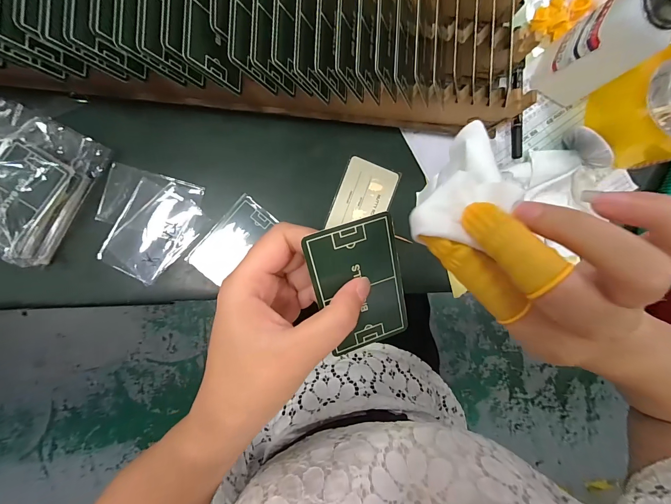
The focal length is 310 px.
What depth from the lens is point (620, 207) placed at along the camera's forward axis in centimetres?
12.2

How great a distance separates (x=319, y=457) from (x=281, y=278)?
0.156m

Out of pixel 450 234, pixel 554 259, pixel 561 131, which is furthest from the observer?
pixel 561 131

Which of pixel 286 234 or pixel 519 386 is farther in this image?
pixel 519 386

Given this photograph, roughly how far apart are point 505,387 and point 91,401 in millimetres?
1406

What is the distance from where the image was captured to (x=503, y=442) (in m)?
1.130

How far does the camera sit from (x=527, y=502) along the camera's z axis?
0.696ft

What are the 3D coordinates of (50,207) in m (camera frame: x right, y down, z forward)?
(-0.249, -0.039, 0.273)

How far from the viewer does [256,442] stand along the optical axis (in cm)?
36.6

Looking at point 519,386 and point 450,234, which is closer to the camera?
point 450,234

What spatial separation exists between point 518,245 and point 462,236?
0.095 feet

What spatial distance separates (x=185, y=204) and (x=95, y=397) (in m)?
1.073

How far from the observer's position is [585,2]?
1.090 ft

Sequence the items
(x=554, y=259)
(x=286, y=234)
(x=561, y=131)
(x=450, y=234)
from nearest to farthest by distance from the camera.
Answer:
(x=554, y=259) < (x=450, y=234) < (x=286, y=234) < (x=561, y=131)

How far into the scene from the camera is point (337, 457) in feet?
0.808

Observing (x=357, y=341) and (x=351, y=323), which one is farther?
(x=357, y=341)

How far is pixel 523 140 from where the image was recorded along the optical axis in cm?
34.5

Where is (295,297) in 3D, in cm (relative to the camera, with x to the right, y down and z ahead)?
(-2.7, 3.0, 20.8)

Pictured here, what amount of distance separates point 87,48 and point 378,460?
0.363 meters

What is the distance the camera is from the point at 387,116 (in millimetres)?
309

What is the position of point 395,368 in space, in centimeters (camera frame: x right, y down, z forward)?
(7.9, 15.5, 41.4)

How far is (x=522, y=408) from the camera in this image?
3.727 ft

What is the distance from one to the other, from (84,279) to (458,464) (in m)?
0.364
